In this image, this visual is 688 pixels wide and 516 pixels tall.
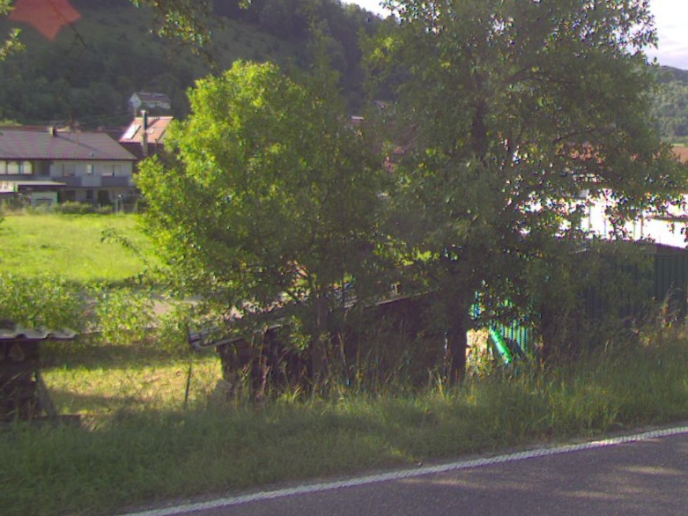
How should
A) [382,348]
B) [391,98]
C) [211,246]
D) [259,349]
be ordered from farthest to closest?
[259,349] → [382,348] → [391,98] → [211,246]

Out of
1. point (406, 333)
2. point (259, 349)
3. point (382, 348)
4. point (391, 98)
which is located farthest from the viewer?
point (406, 333)

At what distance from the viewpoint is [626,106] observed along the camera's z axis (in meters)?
7.94

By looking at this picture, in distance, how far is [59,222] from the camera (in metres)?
59.5

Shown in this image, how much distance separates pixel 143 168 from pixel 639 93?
32160mm

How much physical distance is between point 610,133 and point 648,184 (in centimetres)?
211

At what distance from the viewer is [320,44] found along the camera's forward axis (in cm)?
734

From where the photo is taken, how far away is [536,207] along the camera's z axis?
828 centimetres

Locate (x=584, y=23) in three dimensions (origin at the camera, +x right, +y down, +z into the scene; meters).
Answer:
(2.10, -1.96, 7.27)

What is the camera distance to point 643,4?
24.1 ft

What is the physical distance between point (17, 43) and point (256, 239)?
228 inches

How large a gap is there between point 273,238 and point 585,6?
331cm

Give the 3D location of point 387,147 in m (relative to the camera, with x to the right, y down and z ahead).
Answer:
(0.45, -1.07, 8.69)

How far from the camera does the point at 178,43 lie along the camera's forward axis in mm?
10525

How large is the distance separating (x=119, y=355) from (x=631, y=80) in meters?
9.21

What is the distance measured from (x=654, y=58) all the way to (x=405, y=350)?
380 cm

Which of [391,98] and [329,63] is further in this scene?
[329,63]

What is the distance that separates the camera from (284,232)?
7.78 meters

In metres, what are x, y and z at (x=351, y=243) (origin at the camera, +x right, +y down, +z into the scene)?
(0.10, -0.15, 8.70)

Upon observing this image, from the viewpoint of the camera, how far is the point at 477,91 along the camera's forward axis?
7897mm

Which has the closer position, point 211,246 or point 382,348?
point 211,246

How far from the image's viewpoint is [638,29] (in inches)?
287
